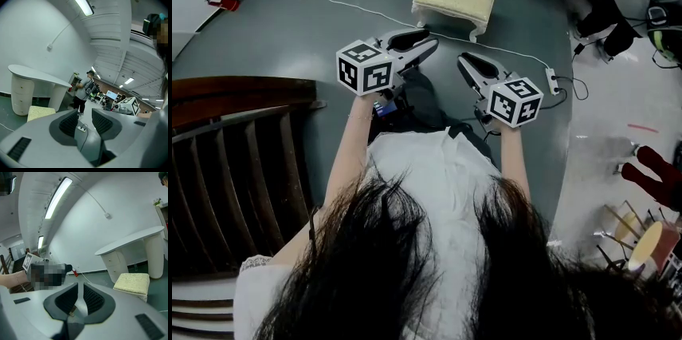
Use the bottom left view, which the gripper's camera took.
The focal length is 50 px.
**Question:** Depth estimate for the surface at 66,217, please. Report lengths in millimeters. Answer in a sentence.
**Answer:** Looking through the camera, the surface at 66,217 is about 1465 millimeters away.

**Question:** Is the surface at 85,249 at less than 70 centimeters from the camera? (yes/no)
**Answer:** No.

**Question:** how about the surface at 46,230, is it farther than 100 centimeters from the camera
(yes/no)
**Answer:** Yes.

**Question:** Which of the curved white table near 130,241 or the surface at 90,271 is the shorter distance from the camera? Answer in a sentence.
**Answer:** Out of the curved white table near 130,241 and the surface at 90,271, closest to the camera is the curved white table near 130,241.

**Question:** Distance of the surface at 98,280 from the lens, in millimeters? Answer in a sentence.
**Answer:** From where the picture was taken, the surface at 98,280 is about 1323 millimeters away.

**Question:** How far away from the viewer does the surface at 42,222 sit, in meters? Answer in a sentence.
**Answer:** In camera coordinates, the surface at 42,222 has a depth of 1.529 meters.

